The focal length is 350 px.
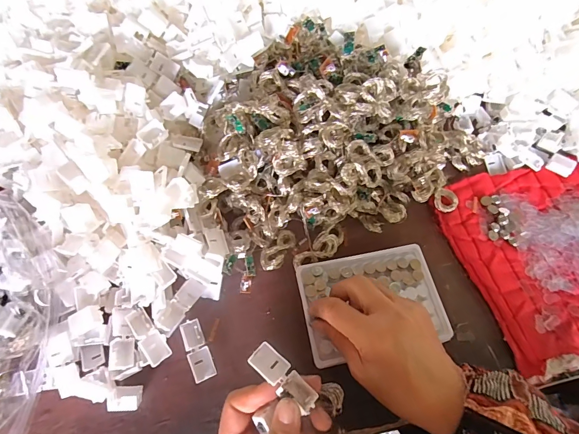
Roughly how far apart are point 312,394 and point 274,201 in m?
0.19

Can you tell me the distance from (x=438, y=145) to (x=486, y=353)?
21.1 cm

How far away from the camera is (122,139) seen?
34.5 cm

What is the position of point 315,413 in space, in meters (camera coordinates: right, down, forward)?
(0.019, 0.142, 0.249)

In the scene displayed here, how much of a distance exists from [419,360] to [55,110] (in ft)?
1.22

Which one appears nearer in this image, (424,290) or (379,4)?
(424,290)

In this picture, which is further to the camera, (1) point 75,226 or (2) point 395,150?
(2) point 395,150

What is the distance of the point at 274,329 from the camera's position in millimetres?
344

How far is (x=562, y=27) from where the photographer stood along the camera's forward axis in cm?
44.1

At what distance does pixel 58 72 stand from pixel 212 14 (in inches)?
6.35

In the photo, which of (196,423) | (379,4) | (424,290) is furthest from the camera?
(379,4)

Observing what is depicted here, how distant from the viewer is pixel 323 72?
348mm

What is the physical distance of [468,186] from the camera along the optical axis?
0.41 m

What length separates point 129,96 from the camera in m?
0.33

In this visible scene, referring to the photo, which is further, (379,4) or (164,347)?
(379,4)

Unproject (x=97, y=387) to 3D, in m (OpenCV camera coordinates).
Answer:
(-0.172, 0.152, 0.308)

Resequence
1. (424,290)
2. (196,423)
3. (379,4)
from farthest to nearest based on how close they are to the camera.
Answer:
(379,4) > (424,290) > (196,423)

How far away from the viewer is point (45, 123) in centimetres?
32.0

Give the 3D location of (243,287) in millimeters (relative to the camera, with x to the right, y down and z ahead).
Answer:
(-47, 71, 349)

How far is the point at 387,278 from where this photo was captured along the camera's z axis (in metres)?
0.34

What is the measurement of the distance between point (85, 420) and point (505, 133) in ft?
1.79

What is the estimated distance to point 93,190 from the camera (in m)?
0.31

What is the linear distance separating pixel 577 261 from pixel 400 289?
0.20m
